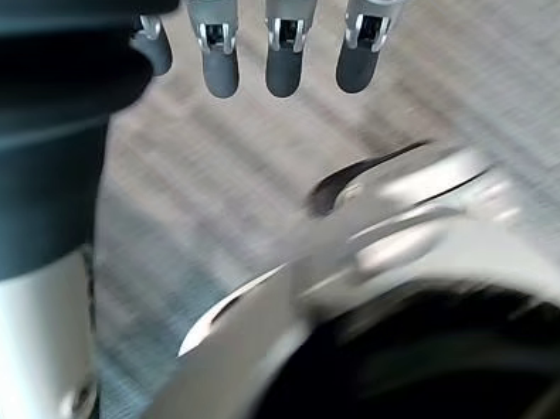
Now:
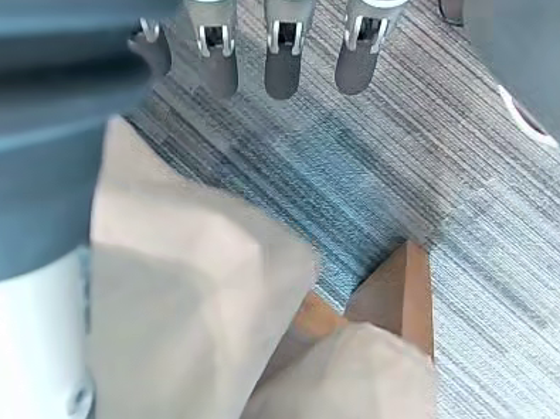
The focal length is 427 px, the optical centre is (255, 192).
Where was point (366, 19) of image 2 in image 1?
on the gripper
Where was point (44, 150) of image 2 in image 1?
on the gripper
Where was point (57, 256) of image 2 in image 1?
on the gripper
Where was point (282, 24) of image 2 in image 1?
on the gripper
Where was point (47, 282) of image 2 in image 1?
on the gripper
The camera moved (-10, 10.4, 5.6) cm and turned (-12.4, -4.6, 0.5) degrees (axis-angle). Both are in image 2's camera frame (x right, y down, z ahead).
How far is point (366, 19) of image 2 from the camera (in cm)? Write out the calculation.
Match in image 1: it moves with the camera, so can't triangulate
Estimated depth: about 12.9 cm
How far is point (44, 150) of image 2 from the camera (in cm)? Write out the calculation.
Match in image 1: it moves with the camera, so can't triangulate
Estimated depth: about 5.6 cm
